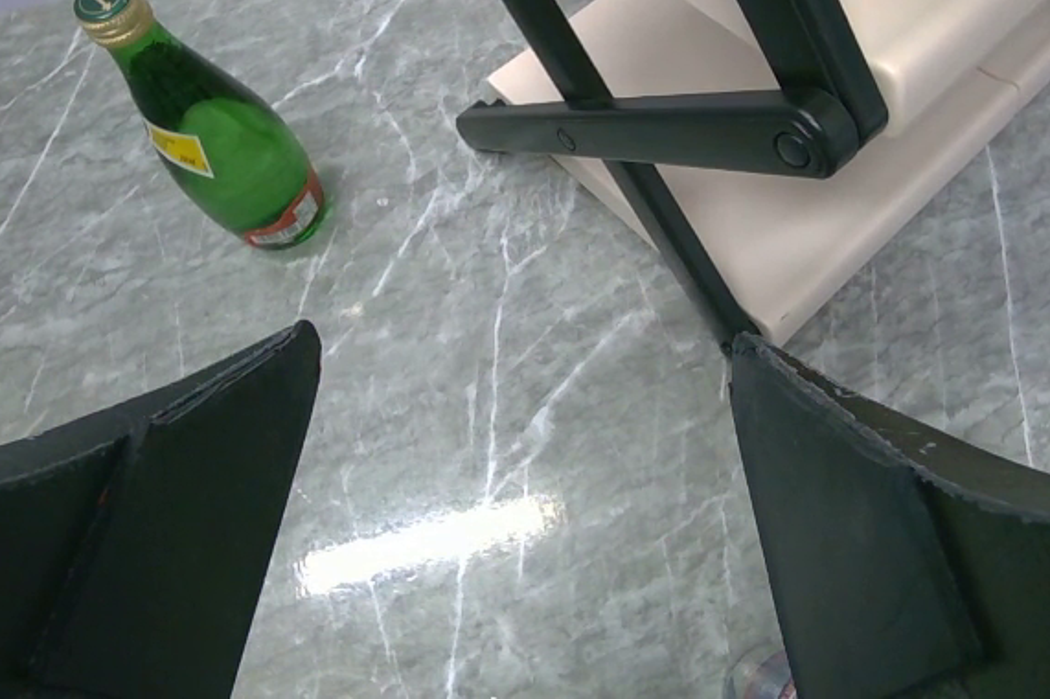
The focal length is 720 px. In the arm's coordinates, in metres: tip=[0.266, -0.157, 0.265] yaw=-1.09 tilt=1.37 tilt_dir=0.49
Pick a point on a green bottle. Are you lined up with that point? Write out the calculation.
Green bottle: pixel (225, 146)
Where the gripper would land if lowered straight down: (565, 527)
Offset right in the image ≈ -0.174 m
Offset up in the image ≈ 0.173 m
Image right, in the arm's axes = (cos(yaw), sin(yaw)) = (cos(-1.09), sin(-1.09)) = (0.462, -0.887)
Image up, in the arm's axes = (-sin(yaw), cos(yaw)) = (0.887, 0.462)
Move = offset right · image right + offset up · image up = -0.174 · (0.462, -0.887) + 0.173 · (0.887, 0.462) = (0.073, 0.234) m
Goal = tip + move = (0.266, -0.157) + (0.073, 0.234) = (0.339, 0.077) m
Distance to move = √(0.073² + 0.234²) = 0.245 m
Lined up (within 0.02 m)? 0.245 ≥ 0.02, so no
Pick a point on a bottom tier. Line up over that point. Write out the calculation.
Bottom tier: pixel (784, 240)
Where the gripper would land if lowered straight down: (565, 527)
Offset right in the image ≈ 0.124 m
Offset up in the image ≈ 0.149 m
Image right, in the arm's axes = (cos(yaw), sin(yaw)) = (cos(-1.09), sin(-1.09)) = (0.462, -0.887)
Image up, in the arm's axes = (-sin(yaw), cos(yaw)) = (0.887, 0.462)
Move = offset right · image right + offset up · image up = 0.124 · (0.462, -0.887) + 0.149 · (0.887, 0.462) = (0.189, -0.041) m
Goal = tip + move = (0.266, -0.157) + (0.189, -0.041) = (0.455, -0.198) m
Distance to move = √(0.189² + (-0.041)²) = 0.193 m
Already lined up (within 0.02 m)? 0.193 ≥ 0.02, so no
